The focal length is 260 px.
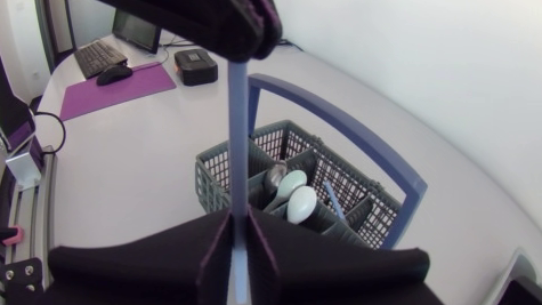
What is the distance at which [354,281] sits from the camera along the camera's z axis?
1.64 inches

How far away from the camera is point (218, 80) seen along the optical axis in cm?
72.4

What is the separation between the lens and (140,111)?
57.1 centimetres

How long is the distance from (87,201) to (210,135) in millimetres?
277

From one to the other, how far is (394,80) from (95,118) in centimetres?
84.3

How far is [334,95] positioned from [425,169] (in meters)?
0.332

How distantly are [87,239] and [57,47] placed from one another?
15.467 ft

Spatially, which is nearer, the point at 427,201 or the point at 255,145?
the point at 255,145

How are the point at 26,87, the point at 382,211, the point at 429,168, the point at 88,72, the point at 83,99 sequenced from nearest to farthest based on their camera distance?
1. the point at 382,211
2. the point at 429,168
3. the point at 83,99
4. the point at 88,72
5. the point at 26,87

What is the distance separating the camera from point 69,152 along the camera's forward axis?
0.435 metres

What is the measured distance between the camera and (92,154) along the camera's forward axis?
440 mm

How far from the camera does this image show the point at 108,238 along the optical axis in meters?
0.313

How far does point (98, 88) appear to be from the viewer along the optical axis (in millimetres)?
651

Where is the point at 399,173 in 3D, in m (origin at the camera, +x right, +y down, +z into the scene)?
(0.090, 0.015, 0.166)

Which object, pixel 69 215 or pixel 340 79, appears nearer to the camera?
pixel 69 215

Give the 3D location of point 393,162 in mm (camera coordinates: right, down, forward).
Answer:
(88, 8, 171)

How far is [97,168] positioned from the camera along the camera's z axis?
414mm
